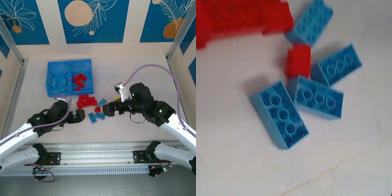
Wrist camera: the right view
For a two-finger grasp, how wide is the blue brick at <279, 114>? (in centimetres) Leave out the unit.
3.7
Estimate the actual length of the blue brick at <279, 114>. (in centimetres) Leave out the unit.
6.3
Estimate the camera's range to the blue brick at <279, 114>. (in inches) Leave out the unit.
9.9
